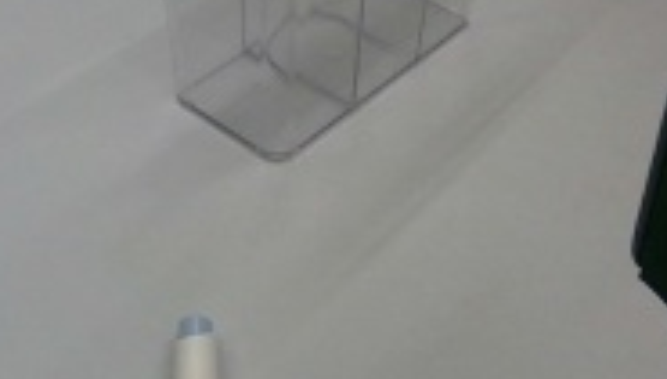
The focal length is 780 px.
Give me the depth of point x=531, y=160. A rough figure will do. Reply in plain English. Close to 0.29 metres.
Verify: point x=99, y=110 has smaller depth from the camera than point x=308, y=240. No
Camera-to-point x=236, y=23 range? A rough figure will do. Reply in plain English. Its depth is about 0.26 metres.
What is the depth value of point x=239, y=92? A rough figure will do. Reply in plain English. It's about 0.28 metres away.
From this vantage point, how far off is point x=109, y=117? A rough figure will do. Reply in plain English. It's about 0.30 metres away.
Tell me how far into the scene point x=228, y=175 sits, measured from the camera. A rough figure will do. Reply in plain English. Roughly 0.28 metres.
